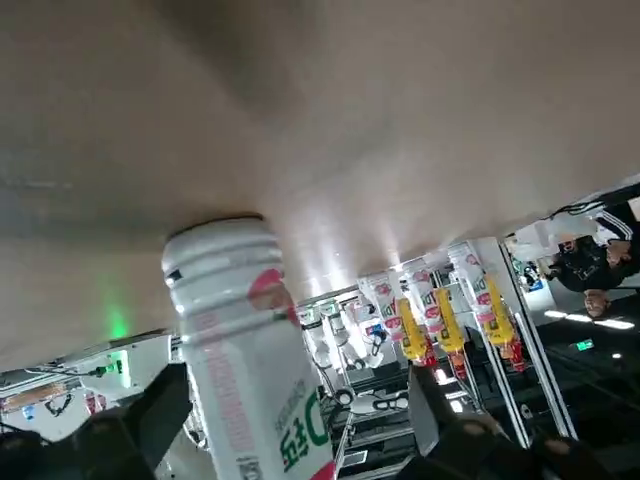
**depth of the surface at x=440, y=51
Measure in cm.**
10.9 cm.

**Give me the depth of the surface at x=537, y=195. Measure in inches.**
19.4 in.

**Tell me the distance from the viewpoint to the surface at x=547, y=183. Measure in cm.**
41.1 cm.

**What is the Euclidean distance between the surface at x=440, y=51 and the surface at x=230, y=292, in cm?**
13.8 cm.

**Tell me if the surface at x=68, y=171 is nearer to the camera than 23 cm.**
Yes.

